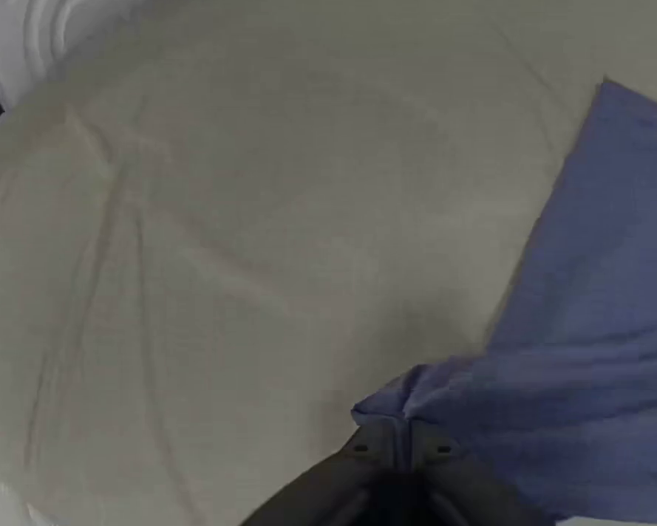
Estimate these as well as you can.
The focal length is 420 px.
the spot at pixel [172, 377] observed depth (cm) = 23.3
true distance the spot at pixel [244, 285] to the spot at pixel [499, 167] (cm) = 19.9
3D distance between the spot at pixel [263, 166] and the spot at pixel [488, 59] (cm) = 27.3
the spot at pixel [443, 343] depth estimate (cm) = 21.2
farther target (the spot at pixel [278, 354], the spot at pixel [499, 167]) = spot at pixel [499, 167]
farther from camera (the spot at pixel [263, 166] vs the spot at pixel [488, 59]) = spot at pixel [488, 59]
